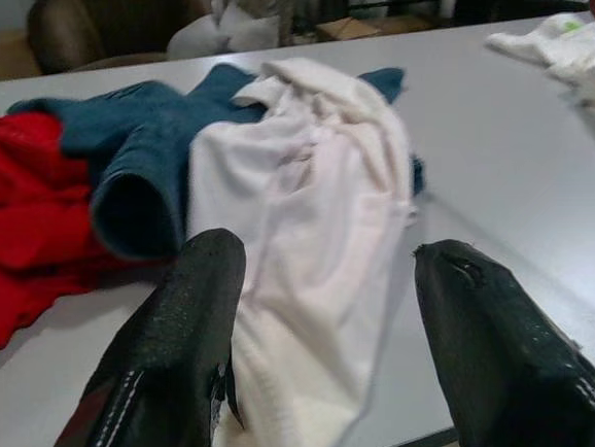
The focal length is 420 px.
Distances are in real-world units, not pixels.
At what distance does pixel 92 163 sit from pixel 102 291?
0.270 ft

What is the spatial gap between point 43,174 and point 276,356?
21.4 cm

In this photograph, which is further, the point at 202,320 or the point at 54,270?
the point at 54,270

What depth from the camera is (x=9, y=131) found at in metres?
0.297

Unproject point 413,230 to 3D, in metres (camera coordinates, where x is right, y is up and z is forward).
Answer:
(0.084, -0.005, 0.303)

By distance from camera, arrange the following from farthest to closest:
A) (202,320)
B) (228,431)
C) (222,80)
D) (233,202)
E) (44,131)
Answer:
(222,80) → (44,131) → (233,202) → (228,431) → (202,320)

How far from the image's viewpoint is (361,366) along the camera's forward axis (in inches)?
7.99

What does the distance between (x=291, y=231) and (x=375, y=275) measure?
0.055m

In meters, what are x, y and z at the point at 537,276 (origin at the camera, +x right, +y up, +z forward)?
(0.151, -0.033, 0.261)

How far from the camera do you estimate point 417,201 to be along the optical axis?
33.3 centimetres

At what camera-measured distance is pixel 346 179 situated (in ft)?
0.868

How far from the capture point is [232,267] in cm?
8.9

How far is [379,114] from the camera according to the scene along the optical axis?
0.351 m

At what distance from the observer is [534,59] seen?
61.5 cm

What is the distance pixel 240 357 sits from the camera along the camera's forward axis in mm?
189

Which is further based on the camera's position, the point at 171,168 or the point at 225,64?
the point at 225,64

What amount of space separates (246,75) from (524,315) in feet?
1.559

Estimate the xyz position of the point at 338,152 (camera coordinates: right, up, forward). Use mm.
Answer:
(26, 46, 275)

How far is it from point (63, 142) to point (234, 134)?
3.65 inches

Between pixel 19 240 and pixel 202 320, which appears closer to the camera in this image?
pixel 202 320

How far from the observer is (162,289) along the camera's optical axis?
7.2 cm

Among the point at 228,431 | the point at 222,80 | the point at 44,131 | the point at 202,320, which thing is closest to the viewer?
the point at 202,320

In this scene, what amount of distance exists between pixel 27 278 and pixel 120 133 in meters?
0.110
